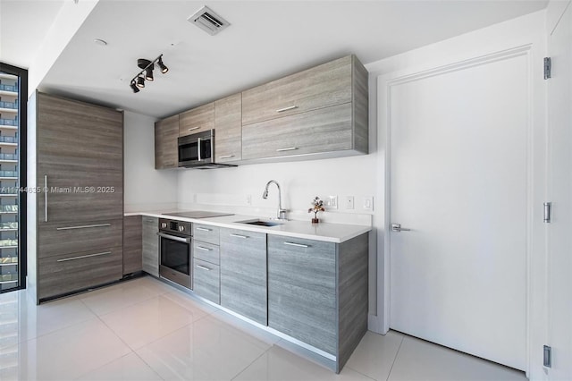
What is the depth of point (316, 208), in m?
2.320
